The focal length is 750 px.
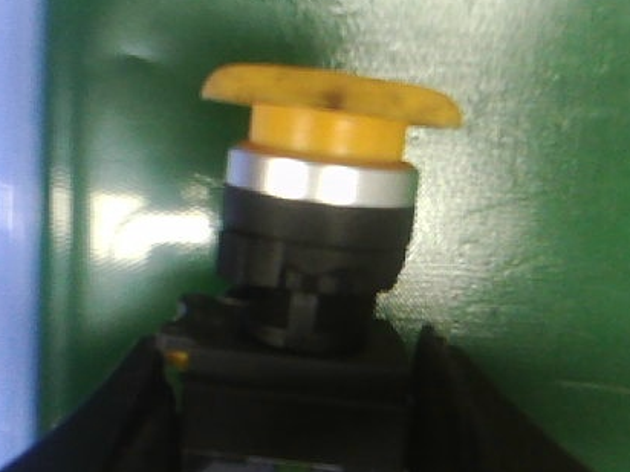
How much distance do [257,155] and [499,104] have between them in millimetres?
80

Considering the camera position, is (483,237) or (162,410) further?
(483,237)

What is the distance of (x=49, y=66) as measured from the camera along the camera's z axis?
0.164 metres

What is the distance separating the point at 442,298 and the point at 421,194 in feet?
0.079

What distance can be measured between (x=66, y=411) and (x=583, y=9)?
14.5 centimetres

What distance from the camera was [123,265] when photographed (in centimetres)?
16.5

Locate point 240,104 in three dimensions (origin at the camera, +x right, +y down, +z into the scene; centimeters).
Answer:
(-1.6, -2.9, 16.2)

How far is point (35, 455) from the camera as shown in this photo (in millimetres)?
85

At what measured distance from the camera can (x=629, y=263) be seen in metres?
0.171

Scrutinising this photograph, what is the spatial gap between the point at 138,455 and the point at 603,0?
137mm

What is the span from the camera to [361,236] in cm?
10.5

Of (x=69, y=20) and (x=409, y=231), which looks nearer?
(x=409, y=231)

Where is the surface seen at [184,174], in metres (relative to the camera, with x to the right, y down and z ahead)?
(-0.029, -0.013, 0.164)

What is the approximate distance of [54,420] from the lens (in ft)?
0.550

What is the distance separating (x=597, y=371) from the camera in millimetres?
173

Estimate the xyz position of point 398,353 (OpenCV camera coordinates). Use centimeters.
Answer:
(1.2, 1.7, 11.1)

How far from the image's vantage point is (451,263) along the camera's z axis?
16.9 centimetres

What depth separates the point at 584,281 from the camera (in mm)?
171

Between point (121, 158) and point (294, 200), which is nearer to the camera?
point (294, 200)

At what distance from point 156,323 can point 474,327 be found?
7.1cm

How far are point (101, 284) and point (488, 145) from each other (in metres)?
0.091
